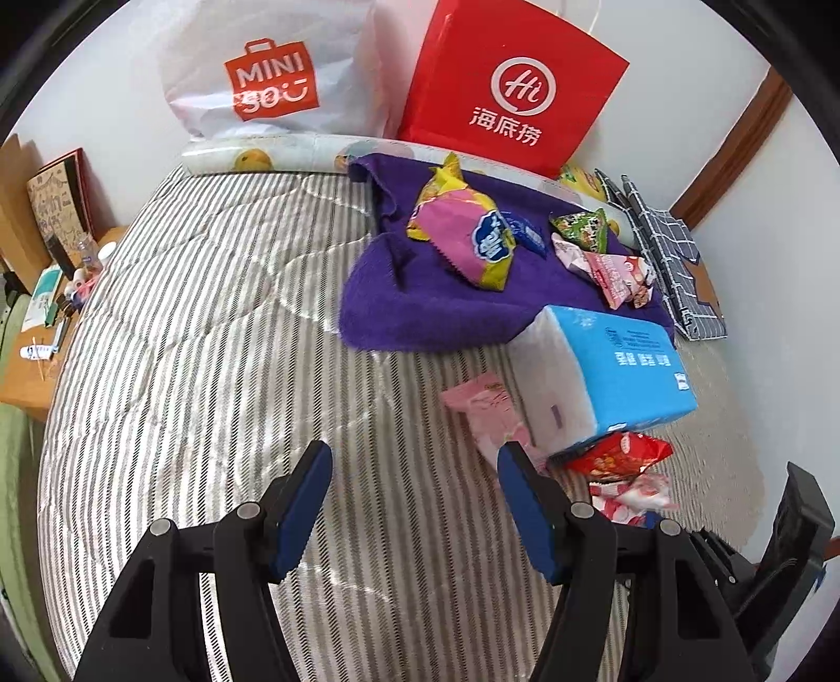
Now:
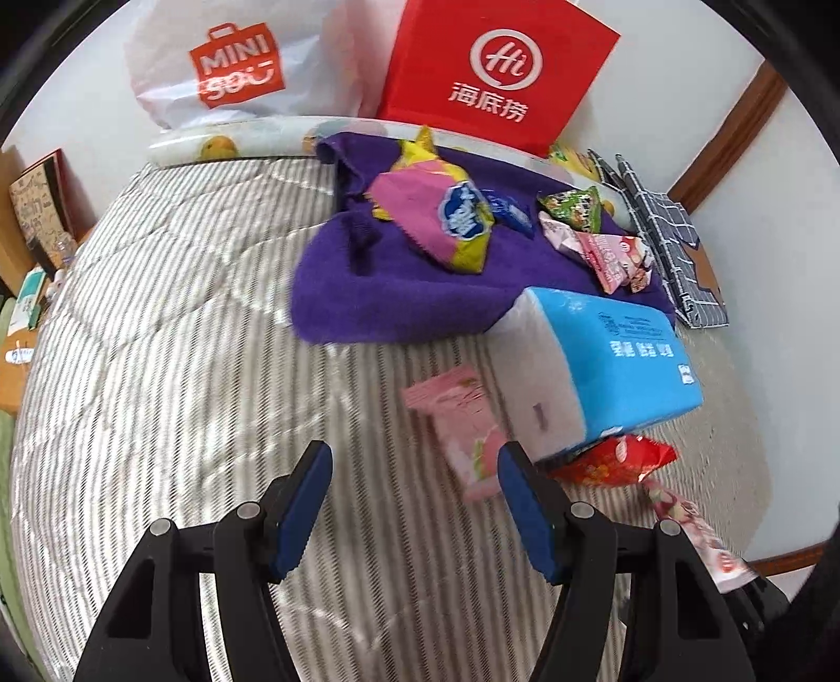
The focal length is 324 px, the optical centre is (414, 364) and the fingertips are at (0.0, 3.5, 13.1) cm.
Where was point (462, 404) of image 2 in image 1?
[492, 404]
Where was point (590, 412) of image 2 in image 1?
[599, 411]
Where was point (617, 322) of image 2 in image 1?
[621, 336]
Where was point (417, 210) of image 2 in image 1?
[453, 236]
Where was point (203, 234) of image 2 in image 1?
[245, 244]
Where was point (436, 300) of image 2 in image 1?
[468, 317]
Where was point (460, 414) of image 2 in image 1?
[490, 413]
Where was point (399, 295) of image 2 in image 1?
[437, 311]
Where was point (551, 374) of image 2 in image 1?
[566, 380]
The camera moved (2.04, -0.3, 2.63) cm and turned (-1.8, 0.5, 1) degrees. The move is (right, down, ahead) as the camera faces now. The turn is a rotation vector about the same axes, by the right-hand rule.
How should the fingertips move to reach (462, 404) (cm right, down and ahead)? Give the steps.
Same point in image 1: (492, 404)
Lens distortion: too large to triangulate
Depth ≈ 15.4 cm
Right of the camera = (x - centre x) × depth / focal length = (462 - 414) × 15.4 / 324 = 2.3 cm
Down from the camera = (y - centre y) × depth / focal length = (404 - 364) × 15.4 / 324 = 1.9 cm
Offset = (right, down, depth) - fingertips = (2.3, 1.9, 15.4) - (0.0, 3.5, 13.1) = (2.3, -1.6, 2.3) cm
Would closing now pinch that exact spot? no
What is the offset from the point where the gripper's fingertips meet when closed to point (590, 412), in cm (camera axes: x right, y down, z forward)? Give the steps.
Same point in image 1: (599, 411)
Lens distortion: too large to triangulate
Depth ≈ 13.0 cm
Right of the camera ≈ 8.0 cm
Down from the camera ≈ 2.1 cm
Offset = (right, down, depth) - fingertips = (8.0, 2.1, 13.0) - (0.0, 3.5, 13.1) = (8.0, -1.4, -0.1) cm
Would closing now pinch that exact spot? no
